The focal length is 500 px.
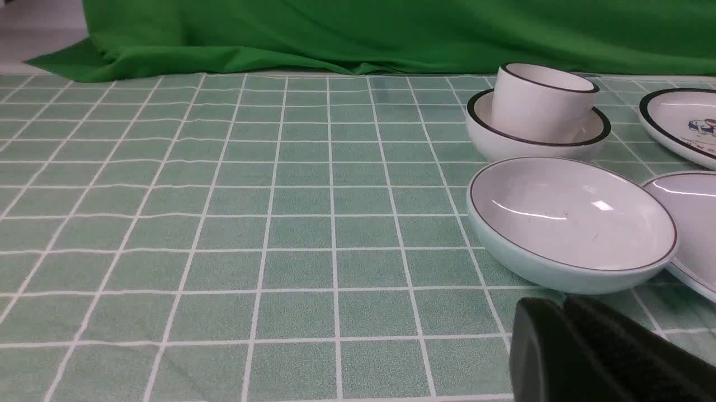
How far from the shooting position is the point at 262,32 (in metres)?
0.591

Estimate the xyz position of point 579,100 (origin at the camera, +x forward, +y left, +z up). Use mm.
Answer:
(376, -162, 80)

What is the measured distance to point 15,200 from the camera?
375 millimetres

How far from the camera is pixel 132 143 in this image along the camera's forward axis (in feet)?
1.480

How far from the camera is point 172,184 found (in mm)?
401

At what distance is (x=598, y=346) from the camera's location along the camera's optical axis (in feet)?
0.309

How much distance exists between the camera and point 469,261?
1.126 ft

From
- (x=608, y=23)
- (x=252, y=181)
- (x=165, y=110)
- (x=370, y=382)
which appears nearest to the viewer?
(x=370, y=382)

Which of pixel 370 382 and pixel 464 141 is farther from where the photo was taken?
pixel 464 141

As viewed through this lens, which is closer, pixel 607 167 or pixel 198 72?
pixel 607 167

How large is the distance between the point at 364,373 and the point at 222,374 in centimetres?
7.4

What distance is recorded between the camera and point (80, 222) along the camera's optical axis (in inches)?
14.08

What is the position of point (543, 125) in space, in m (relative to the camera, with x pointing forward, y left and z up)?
(0.387, -0.140, 0.062)

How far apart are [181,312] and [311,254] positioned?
9.0cm

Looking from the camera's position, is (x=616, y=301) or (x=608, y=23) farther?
(x=608, y=23)

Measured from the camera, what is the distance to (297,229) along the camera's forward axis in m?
0.362

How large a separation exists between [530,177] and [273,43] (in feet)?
1.182

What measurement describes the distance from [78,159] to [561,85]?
40.8 cm

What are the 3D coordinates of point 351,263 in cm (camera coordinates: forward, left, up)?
(33.5, 0.6, -3.8)

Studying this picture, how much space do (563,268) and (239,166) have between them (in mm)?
270

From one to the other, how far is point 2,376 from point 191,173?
202 millimetres

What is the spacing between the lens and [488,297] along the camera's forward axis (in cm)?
31.7

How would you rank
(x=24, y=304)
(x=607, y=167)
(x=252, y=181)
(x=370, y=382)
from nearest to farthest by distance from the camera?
(x=370, y=382) < (x=24, y=304) < (x=252, y=181) < (x=607, y=167)
